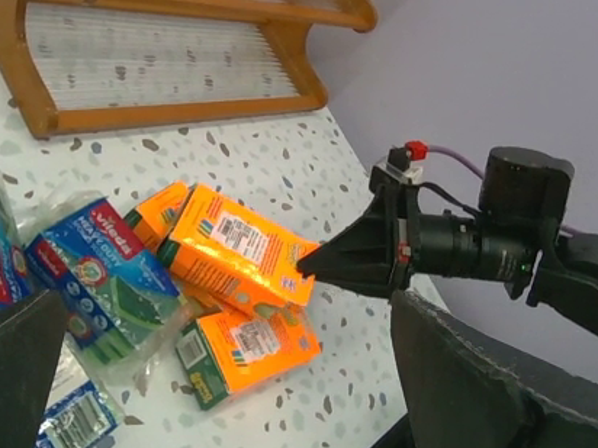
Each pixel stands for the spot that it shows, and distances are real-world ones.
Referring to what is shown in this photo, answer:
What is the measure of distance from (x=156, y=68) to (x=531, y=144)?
1.716 ft

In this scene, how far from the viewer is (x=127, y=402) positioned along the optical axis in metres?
0.459

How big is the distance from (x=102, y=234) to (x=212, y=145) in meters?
0.278

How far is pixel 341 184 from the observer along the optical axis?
2.812 ft

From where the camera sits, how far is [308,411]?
590 mm

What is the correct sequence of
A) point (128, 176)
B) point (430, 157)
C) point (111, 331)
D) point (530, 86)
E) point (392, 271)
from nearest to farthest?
point (111, 331) → point (392, 271) → point (128, 176) → point (530, 86) → point (430, 157)

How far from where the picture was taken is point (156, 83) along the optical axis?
26.74 inches

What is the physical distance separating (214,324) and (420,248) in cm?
19.1

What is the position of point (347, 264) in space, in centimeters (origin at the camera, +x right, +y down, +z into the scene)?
(4.2, 3.5, 50.5)

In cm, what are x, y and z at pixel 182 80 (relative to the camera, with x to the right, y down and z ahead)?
(-15.1, -18.6, 71.7)

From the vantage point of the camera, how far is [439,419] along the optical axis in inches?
4.52

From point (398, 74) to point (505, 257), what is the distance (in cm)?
48.3

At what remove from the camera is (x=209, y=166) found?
673mm

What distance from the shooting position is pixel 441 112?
87.5 cm

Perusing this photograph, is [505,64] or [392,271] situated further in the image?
[505,64]

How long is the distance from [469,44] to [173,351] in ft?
2.011

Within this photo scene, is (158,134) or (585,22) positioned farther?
(585,22)

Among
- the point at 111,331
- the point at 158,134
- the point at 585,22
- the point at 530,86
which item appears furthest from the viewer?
the point at 530,86

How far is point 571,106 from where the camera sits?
77.4 centimetres

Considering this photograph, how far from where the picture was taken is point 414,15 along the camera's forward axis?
871 mm

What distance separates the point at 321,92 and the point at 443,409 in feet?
2.656

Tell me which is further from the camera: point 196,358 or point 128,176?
point 128,176

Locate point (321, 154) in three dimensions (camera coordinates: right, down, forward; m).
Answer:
(0.033, -0.106, 0.861)
